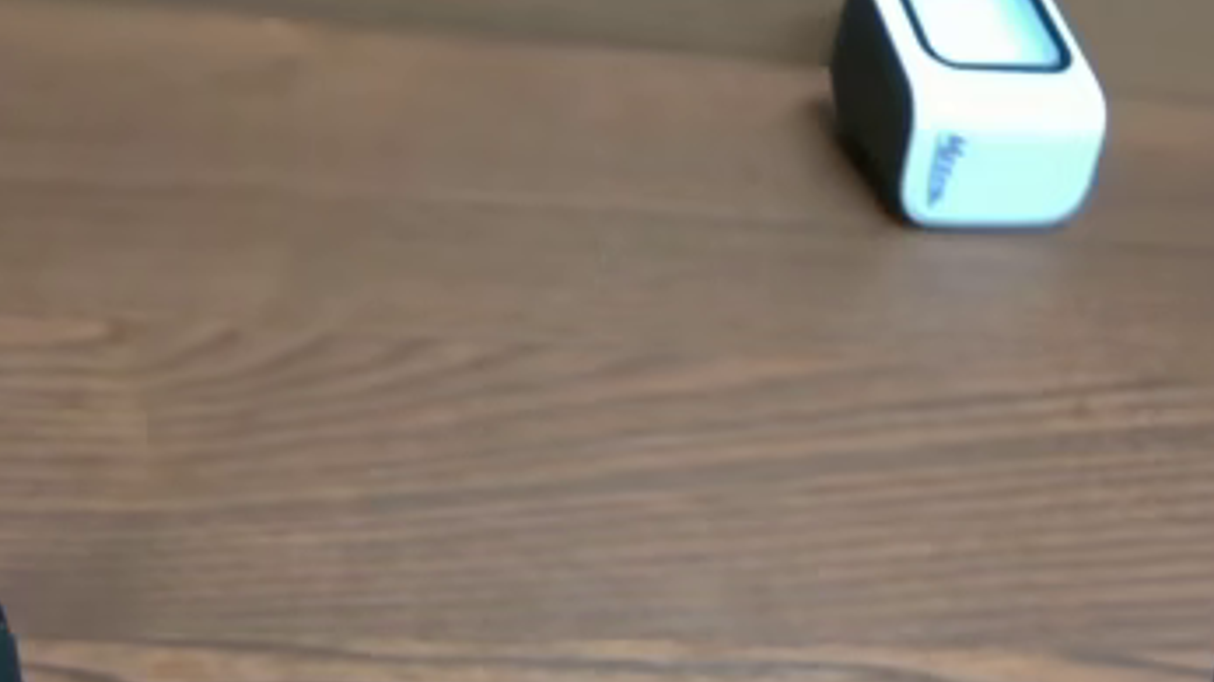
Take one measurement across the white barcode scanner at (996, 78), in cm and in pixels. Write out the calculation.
Real size ≈ 11.5 cm
Opposite edges: (830, 78), (1093, 78)
Size in the image = 1093 − 830 = 263 px
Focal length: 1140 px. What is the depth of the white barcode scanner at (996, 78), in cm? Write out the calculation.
Depth = focal length × real size / size in the image = 1140 × 11.5 / 263 = 49.8 cm
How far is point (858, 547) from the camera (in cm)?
32.7
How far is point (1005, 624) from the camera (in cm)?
31.0
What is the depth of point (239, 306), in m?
0.38
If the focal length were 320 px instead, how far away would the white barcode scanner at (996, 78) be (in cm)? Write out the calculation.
Depth = focal length × real size / size in the image = 320 × 11.5 / 263 = 14.0 cm
